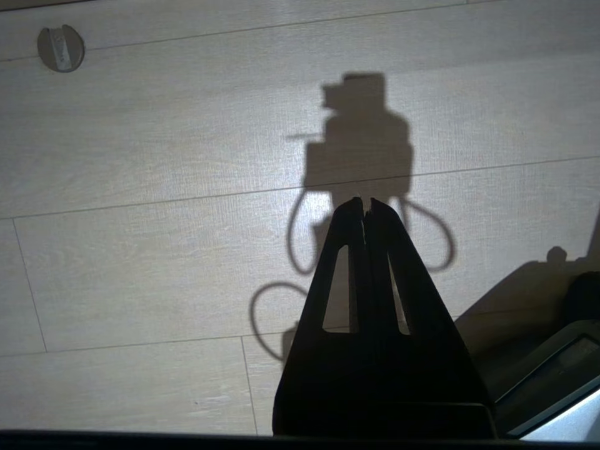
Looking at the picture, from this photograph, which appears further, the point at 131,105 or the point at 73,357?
the point at 73,357

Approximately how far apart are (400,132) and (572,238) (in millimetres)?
266

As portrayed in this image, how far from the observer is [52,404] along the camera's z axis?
2.108 feet

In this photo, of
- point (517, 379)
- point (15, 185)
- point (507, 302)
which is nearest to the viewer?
point (517, 379)

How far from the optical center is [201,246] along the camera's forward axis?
1.835ft

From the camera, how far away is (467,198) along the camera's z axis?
0.512m

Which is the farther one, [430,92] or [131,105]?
[131,105]

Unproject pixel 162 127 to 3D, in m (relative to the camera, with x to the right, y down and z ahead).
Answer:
(-0.174, -0.125, 0.535)

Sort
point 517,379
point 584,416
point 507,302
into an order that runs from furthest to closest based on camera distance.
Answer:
point 507,302 → point 517,379 → point 584,416

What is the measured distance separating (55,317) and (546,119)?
718 mm

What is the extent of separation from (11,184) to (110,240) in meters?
0.149

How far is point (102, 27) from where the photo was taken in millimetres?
518

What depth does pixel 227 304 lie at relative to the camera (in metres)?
0.572

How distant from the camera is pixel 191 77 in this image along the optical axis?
51.9cm

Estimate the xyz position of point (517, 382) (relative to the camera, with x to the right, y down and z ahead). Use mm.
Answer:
(202, 146, 363)

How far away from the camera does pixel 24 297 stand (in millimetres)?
608

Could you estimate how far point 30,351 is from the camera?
0.627 meters

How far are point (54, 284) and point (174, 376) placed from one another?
213 mm

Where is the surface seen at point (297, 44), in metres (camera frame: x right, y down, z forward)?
(-0.001, -0.219, 0.500)

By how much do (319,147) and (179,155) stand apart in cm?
18.1

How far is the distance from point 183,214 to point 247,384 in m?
0.260

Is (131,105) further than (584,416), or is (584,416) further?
(131,105)

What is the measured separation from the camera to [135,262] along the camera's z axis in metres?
0.575
